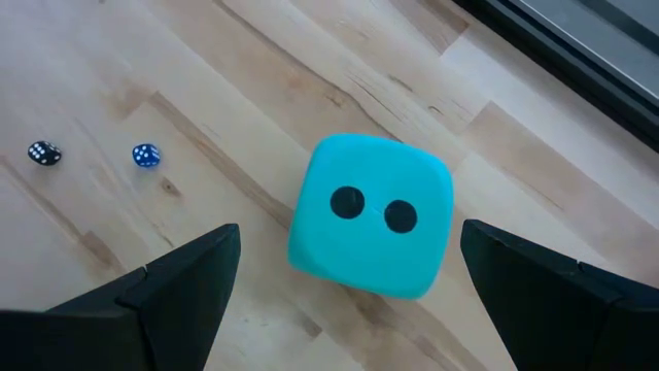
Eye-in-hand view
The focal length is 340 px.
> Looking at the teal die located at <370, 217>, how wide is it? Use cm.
8.0
